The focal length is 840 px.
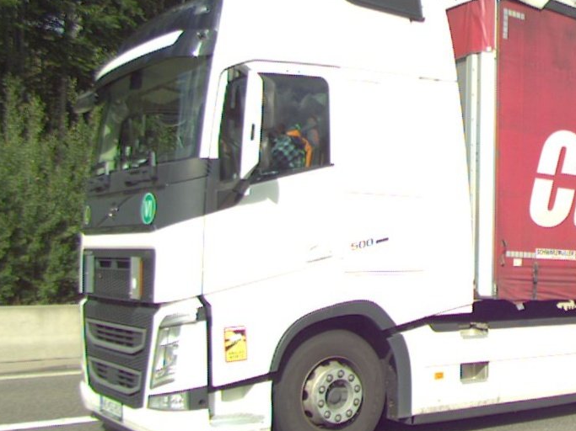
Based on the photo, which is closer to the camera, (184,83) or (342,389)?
(342,389)

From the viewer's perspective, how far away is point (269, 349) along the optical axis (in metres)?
6.29

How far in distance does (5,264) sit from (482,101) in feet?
78.3

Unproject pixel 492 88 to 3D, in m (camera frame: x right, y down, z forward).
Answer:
(1.95, -1.19, 7.89)

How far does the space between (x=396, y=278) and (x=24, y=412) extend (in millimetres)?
4217

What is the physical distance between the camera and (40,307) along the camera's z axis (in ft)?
43.7

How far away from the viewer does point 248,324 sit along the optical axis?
6324 millimetres

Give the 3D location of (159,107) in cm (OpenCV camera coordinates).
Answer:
(-110, -93, 800)

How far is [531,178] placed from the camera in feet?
24.8

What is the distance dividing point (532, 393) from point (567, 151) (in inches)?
89.5

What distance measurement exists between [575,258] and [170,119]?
13.2 ft

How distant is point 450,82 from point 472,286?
5.68 ft

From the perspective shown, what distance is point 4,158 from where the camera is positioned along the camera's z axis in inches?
1185

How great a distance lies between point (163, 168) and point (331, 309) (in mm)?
2334

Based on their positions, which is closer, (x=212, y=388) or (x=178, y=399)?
(x=212, y=388)

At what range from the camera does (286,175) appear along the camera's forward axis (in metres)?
6.51

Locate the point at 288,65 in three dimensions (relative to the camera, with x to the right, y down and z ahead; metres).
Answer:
(0.02, -1.09, 6.53)

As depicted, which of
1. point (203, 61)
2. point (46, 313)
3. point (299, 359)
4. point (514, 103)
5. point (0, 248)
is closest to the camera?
point (299, 359)

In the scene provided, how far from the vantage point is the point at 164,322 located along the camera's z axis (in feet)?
24.3

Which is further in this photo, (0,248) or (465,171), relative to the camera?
(0,248)

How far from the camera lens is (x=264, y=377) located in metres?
6.59

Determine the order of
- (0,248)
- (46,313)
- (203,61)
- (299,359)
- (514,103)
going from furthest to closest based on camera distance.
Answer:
(0,248)
(46,313)
(514,103)
(203,61)
(299,359)

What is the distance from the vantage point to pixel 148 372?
7772 millimetres
